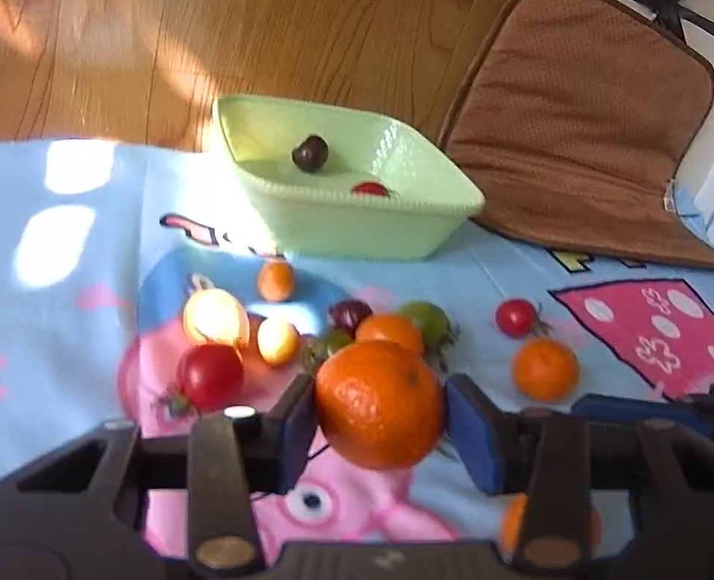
camera range to the large round orange mandarin at pixel (379, 404) (inches) ... 5.4
Euclidean point (18, 56)–the large round orange mandarin at pixel (379, 404) (inches) ... 17.0
point (572, 21) z distance from camera (inches) ... 18.4
